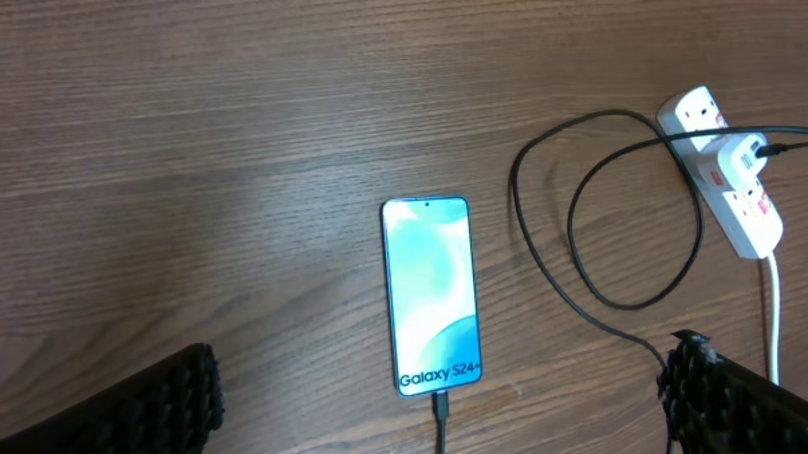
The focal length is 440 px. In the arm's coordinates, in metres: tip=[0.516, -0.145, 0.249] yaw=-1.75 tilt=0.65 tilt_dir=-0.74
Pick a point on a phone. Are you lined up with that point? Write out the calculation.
Phone: at (424, 221)
Going straight down, the gripper lands at: (302, 283)
Gap right in the picture ~ 0.094 m
Gap up in the picture ~ 0.049 m
Picture right, in the arm's axes = (cos(yaw), sin(yaw)) = (cos(-1.75), sin(-1.75)) = (-0.178, -0.984)
Picture up, in the arm's axes = (-sin(yaw), cos(yaw)) = (0.984, -0.178)
Move = gap right * picture right + gap up * picture up = 0.094 * (-0.178, -0.984) + 0.049 * (0.984, -0.178) = (0.031, -0.101) m
New position = tip + move = (0.516, -0.145) + (0.031, -0.101) = (0.547, -0.246) m
Length of the move = sqrt(0.031**2 + (-0.101)**2) = 0.106 m
Lined up (within 0.02 m)? 0.106 >= 0.02, so no
